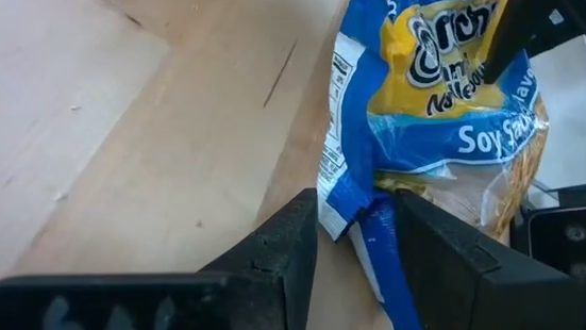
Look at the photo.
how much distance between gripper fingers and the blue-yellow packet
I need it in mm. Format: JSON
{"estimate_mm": 33}
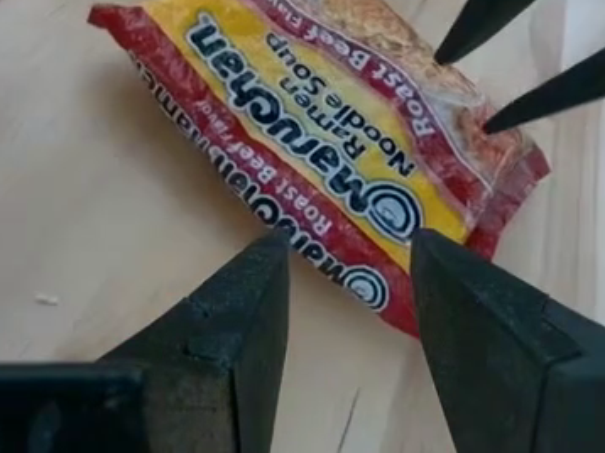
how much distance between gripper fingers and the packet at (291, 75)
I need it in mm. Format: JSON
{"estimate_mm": 89}
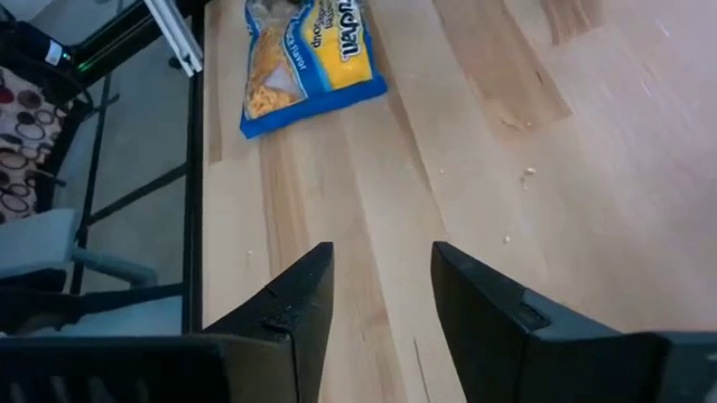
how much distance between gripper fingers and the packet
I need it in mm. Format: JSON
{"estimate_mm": 200}
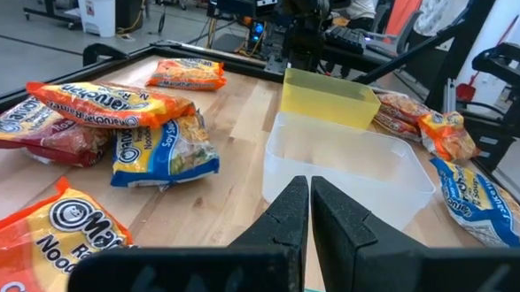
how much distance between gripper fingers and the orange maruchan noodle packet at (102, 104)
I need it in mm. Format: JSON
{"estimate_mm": 288}
